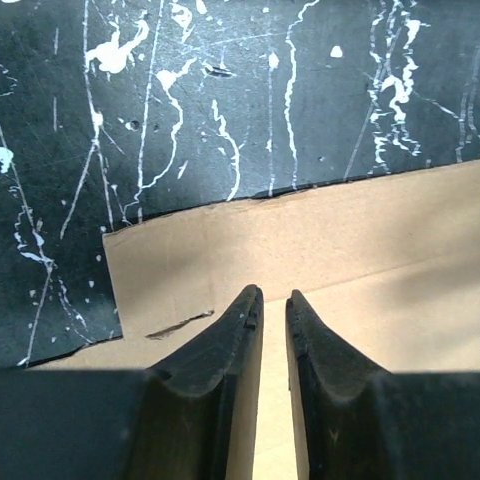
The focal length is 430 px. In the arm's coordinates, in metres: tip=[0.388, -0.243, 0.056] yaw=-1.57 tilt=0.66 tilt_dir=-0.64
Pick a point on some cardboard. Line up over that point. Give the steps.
Cardboard: pixel (391, 247)
Where the gripper would land: (236, 258)
Error right in the picture: about 0.079 m
Error up in the picture: about -0.008 m, ignoring height (the point only appears above the landing spot because of the viewpoint)
Picture right, in the arm's axes = (cos(yaw), sin(yaw)) = (cos(-1.57), sin(-1.57)) = (0.001, -1.000)
Picture up, in the arm's axes = (-sin(yaw), cos(yaw)) = (1.000, 0.001)
Move = error right * picture right + error up * picture up = 0.079 * (0.001, -1.000) + (-0.008) * (1.000, 0.001) = (-0.008, -0.079) m
Target = tip + move = (0.388, -0.243) + (-0.008, -0.079) = (0.380, -0.322) m
Length of the move = sqrt((-0.008)^2 + (-0.079)^2) = 0.079 m
Lined up to begin with (within 0.02 m)? 0.079 >= 0.02, so no
